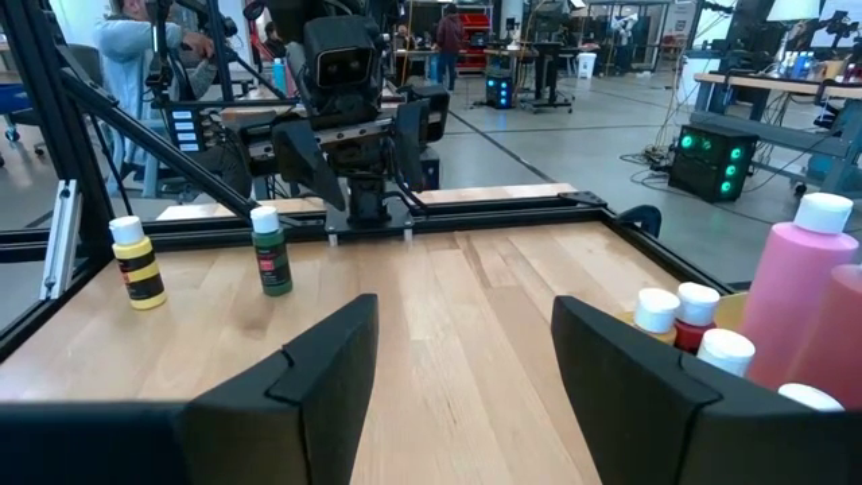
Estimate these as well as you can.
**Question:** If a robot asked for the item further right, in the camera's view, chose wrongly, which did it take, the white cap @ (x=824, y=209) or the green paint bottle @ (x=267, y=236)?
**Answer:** the green paint bottle

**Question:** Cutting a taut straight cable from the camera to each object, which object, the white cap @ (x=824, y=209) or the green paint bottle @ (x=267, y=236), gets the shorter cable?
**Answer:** the white cap

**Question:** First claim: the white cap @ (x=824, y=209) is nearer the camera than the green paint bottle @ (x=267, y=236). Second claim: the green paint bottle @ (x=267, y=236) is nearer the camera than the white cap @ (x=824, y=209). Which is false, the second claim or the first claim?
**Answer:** the second claim

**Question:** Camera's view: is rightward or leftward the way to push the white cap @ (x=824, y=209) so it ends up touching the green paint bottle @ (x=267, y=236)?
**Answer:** leftward

